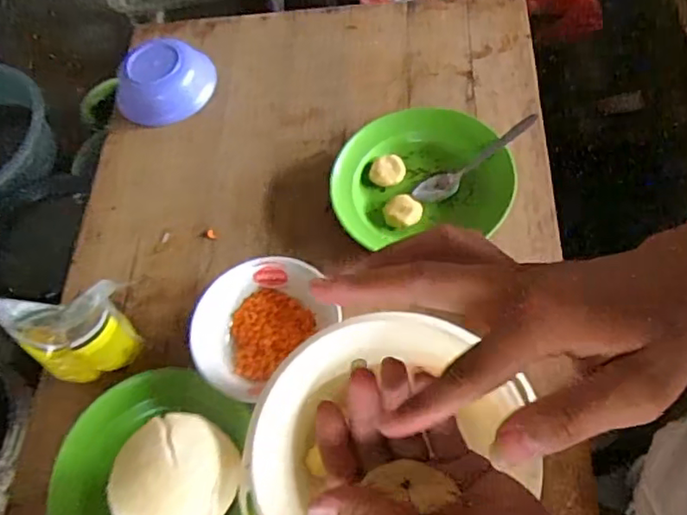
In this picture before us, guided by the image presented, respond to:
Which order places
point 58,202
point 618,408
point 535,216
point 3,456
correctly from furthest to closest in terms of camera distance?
point 58,202
point 3,456
point 535,216
point 618,408

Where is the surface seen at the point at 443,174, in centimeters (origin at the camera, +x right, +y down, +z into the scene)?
(12.2, -10.1, 73.3)

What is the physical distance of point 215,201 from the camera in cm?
78.8

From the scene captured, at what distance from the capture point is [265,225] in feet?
2.49

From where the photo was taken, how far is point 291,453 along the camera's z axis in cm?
54.2

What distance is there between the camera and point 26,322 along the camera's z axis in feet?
2.02

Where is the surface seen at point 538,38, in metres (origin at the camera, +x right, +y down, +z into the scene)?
(0.569, -0.638, 1.761)

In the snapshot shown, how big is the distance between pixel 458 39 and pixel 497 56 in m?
0.06

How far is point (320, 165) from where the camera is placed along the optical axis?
794mm

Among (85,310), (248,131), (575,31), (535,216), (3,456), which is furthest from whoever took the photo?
(575,31)

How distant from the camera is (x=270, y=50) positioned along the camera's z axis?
879 mm

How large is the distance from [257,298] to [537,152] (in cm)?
38.9

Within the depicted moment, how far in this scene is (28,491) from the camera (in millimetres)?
1048

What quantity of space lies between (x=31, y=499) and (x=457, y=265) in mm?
1045

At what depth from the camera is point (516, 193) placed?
71.2 centimetres

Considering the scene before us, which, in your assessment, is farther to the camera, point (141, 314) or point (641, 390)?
point (141, 314)

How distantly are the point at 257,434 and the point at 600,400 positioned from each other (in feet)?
1.15

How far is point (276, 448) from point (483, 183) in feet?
1.27

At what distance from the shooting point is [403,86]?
2.710ft

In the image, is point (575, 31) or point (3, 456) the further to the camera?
point (575, 31)

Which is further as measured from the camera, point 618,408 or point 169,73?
point 169,73

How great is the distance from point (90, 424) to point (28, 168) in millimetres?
1167

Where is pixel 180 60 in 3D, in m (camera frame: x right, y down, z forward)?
(-0.230, -0.277, 0.850)
